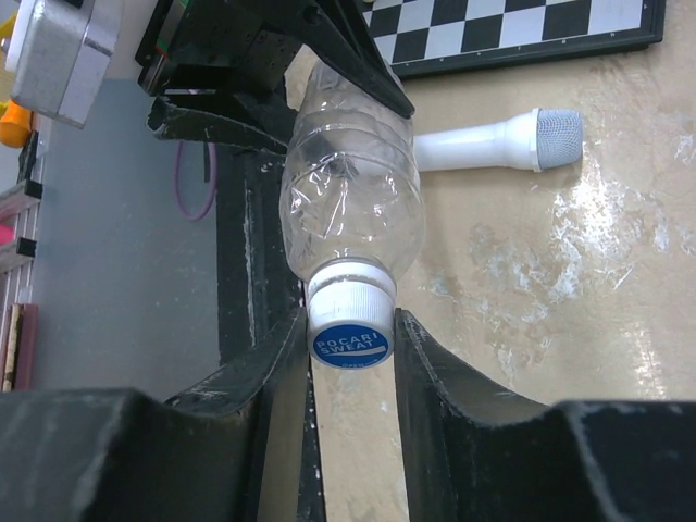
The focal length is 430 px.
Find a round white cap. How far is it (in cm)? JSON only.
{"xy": [351, 294], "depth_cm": 13.6}
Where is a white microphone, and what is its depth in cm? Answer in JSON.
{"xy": [539, 140], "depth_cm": 32.0}
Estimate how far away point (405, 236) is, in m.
0.167
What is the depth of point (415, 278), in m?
0.389
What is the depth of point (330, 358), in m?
0.142
